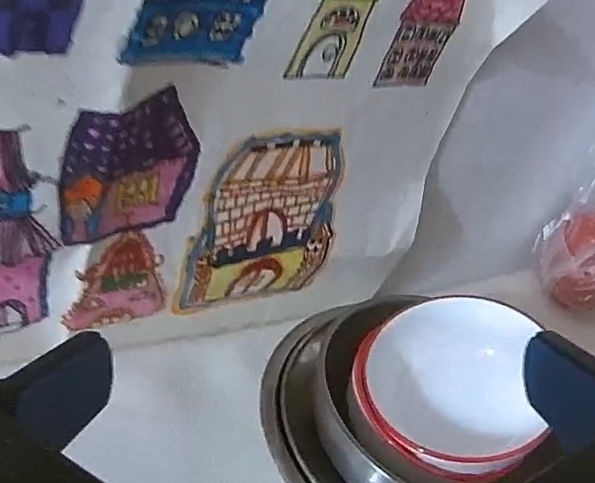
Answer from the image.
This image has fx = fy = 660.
Q: distance between the spot at (x=102, y=21) and the spot at (x=486, y=126) in inches? A rough figure will do. Answer in a sentence. distance from the spot at (x=102, y=21) to the spot at (x=486, y=126) is roughly 9 inches
For this image, determine the depth of the spot at (x=298, y=12). Measure in inches. A rough figure will do. Answer in a sentence. The camera's distance to the spot at (x=298, y=12) comes out to 10 inches.
What is the depth value of the spot at (x=147, y=84) in inches? A rough figure will do. Answer in a sentence. As far as I can tell, the spot at (x=147, y=84) is 9 inches from the camera.
Could you tell me how far apart the spot at (x=254, y=473) and the spot at (x=147, y=84) really are in inches? A rough figure will do. Answer in a sentence. The spot at (x=254, y=473) and the spot at (x=147, y=84) sit about 7 inches from each other.
Say the depth of the spot at (x=486, y=126). Measure in inches. A rough figure will do. Answer in a sentence. Seen from the camera, the spot at (x=486, y=126) lies at a depth of 14 inches.
Between the spot at (x=422, y=90) and the spot at (x=298, y=12), how far is it in inches? A rough figure will do. Answer in a sentence. distance from the spot at (x=298, y=12) to the spot at (x=422, y=90) is roughly 4 inches
How far is the spot at (x=254, y=473) from where the picture was taken in inches? A rough figure will do. Answer in a sentence. From the lens, the spot at (x=254, y=473) is about 11 inches away.
